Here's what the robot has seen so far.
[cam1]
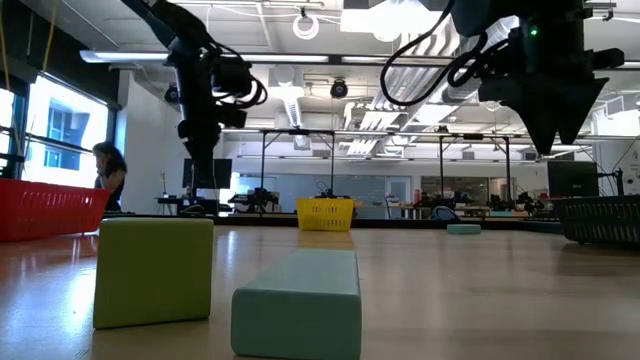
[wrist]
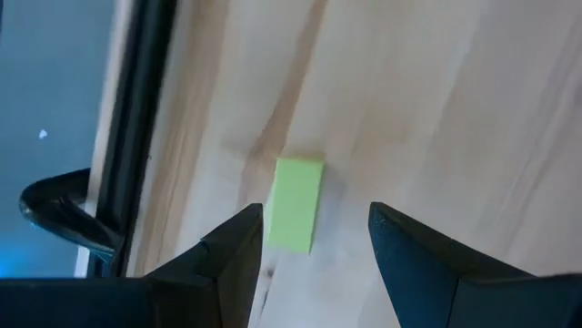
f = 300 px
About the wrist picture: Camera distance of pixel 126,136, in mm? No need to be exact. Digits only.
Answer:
203
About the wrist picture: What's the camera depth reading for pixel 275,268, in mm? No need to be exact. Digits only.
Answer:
217
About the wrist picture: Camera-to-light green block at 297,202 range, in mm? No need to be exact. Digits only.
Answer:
199
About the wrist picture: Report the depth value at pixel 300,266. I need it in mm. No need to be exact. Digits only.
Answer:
213
